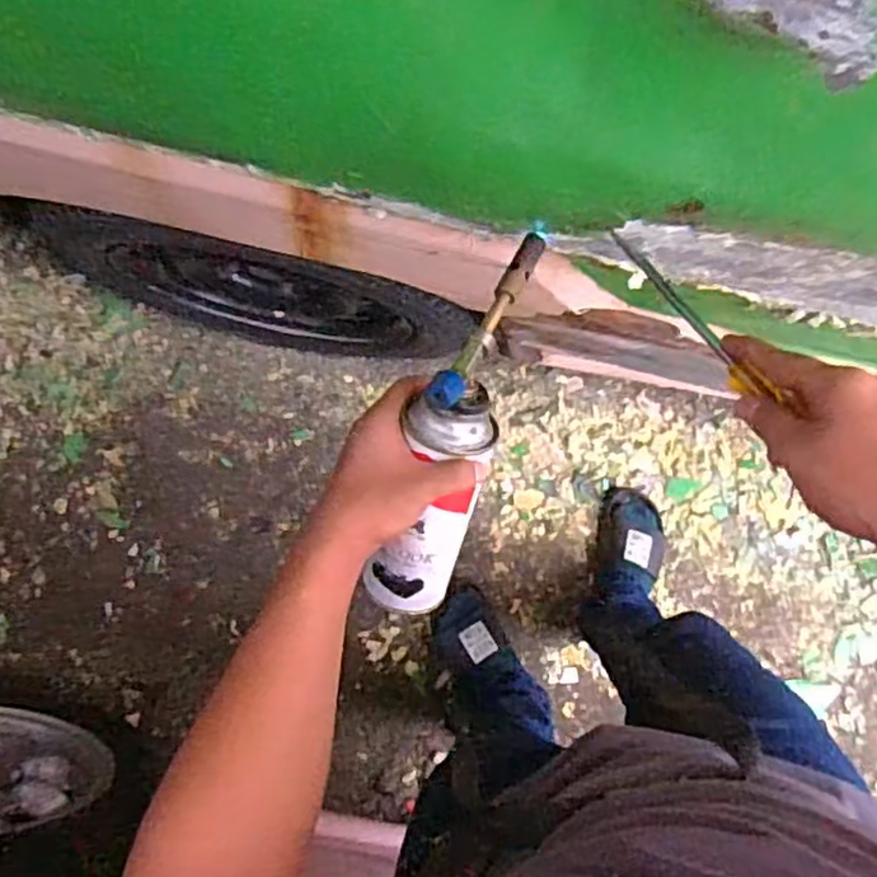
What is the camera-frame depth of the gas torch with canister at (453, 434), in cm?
52.8
